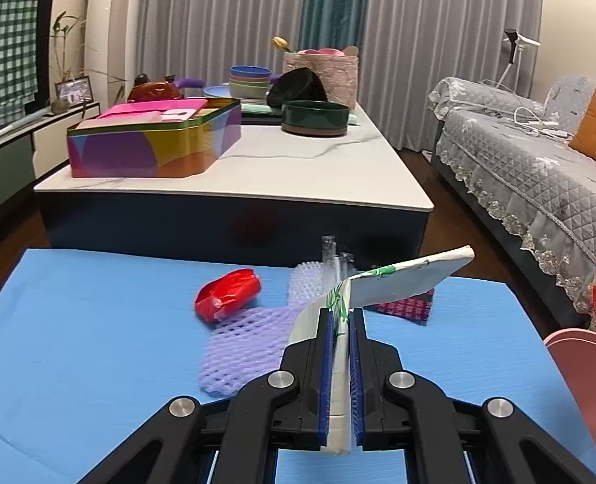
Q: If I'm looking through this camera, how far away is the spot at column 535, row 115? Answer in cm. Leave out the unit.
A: 133.3
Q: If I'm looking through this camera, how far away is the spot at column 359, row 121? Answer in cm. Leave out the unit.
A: 80.7
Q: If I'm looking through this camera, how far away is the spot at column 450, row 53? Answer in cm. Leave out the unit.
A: 170.9
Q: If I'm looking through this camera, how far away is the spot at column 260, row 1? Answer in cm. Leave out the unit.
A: 163.0
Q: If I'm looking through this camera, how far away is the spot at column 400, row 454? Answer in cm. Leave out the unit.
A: 19.9
